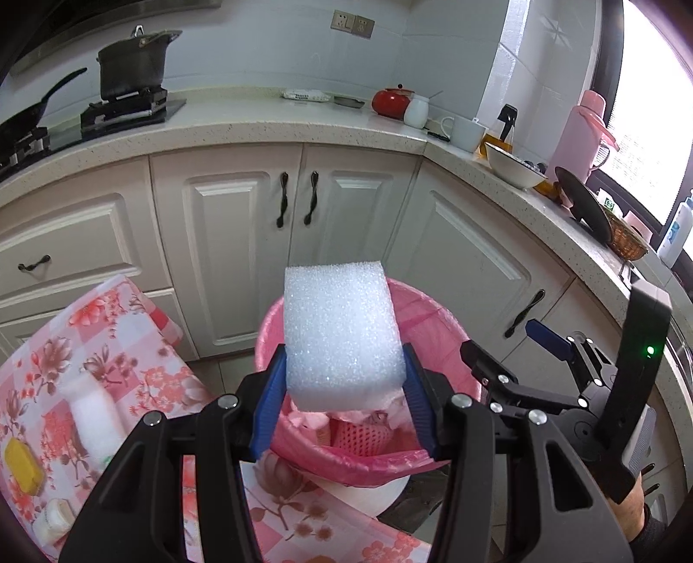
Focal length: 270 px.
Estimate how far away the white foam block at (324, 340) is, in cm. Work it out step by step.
Actual size ~ 4.9 cm
Edges: (284, 343), (399, 335)
Size in the image = sqrt((399 - 284)**2 + (343 - 335)**2) = 115 px
Distance from the camera = focal length * actual size / size in the image = 270 * 4.9 / 115 = 11.5 cm
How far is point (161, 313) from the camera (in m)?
0.46
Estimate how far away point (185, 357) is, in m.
0.73
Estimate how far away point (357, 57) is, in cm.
78.3
